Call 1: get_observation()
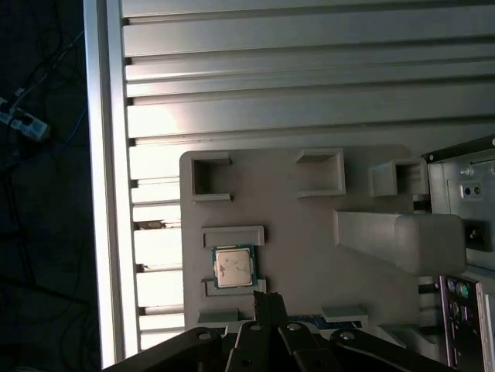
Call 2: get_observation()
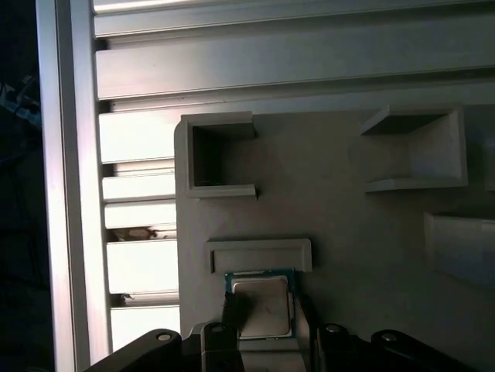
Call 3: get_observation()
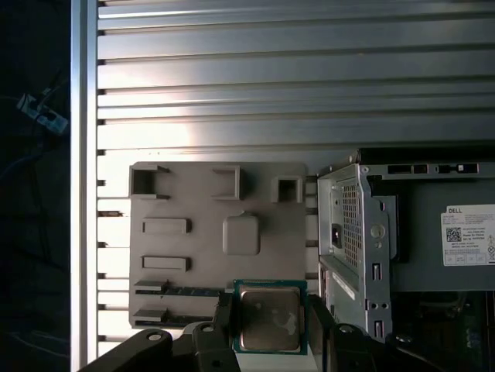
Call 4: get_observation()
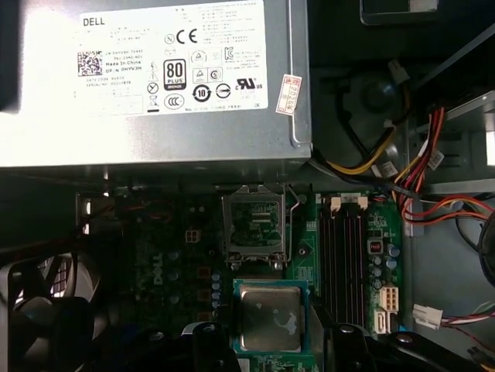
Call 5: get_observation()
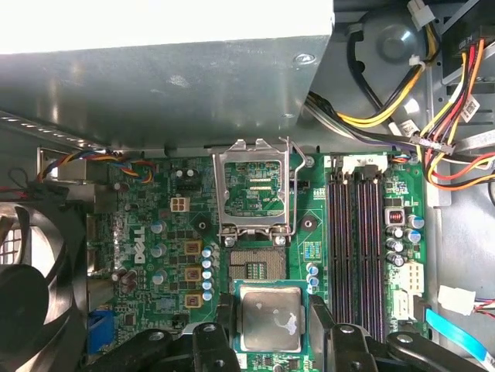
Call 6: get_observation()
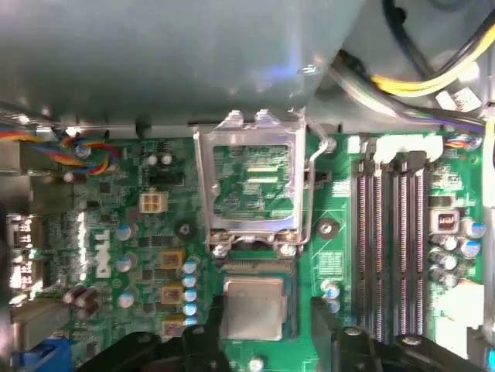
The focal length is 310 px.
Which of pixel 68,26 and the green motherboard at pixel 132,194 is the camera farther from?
the green motherboard at pixel 132,194
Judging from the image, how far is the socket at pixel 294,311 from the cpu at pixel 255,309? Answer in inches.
approximately 0.8 inches
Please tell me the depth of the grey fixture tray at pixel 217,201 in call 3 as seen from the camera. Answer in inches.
approximately 14.9 inches
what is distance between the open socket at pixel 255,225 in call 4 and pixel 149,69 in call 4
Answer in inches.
approximately 6.4 inches
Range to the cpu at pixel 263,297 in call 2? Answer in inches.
approximately 6.3 inches
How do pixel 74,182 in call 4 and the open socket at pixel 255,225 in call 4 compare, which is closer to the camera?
pixel 74,182 in call 4
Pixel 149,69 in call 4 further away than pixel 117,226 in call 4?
no
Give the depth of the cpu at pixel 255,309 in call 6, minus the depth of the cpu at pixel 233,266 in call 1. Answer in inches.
-4.4 inches
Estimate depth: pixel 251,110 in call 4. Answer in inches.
approximately 4.5 inches
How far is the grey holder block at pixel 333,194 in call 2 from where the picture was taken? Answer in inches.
approximately 6.8 inches
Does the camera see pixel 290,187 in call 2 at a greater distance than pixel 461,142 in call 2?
yes
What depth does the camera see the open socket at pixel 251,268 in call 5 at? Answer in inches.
approximately 8.4 inches
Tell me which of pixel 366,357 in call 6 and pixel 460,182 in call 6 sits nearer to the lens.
pixel 366,357 in call 6
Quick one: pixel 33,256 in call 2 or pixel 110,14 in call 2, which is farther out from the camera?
pixel 33,256 in call 2
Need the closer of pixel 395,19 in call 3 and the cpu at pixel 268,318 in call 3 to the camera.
the cpu at pixel 268,318 in call 3
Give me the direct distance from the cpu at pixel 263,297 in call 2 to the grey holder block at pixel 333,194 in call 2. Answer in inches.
approximately 2.7 inches
